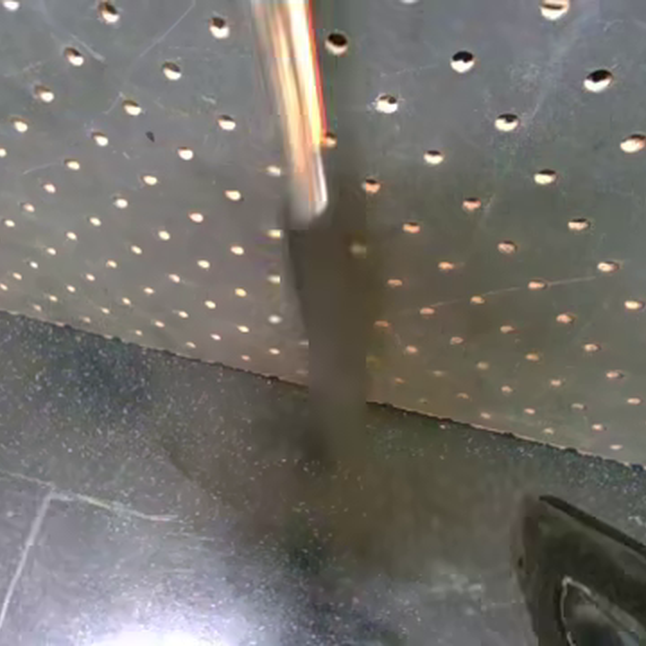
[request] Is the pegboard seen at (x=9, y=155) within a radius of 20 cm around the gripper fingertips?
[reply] Yes
